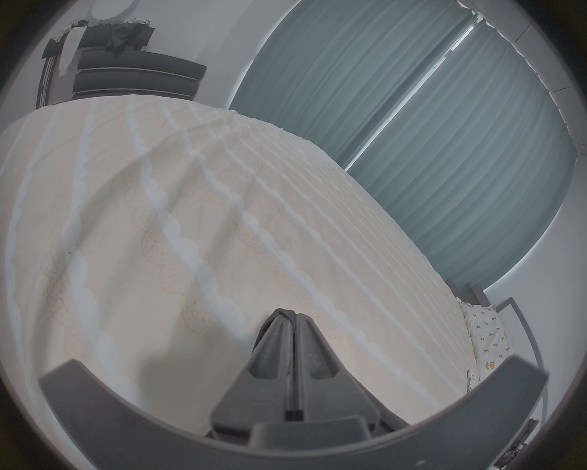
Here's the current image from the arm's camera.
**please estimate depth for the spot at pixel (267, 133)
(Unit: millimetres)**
Approximately 472 mm.

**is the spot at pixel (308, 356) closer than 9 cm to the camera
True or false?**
true

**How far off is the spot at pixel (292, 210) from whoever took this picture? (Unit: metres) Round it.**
It's about 0.23 m away.

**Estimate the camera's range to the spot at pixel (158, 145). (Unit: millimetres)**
147 mm, roughly.

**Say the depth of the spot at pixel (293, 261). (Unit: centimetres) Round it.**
It's 16 cm away.

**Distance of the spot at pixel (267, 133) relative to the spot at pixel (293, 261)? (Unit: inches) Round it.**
Somewhere around 19 in.

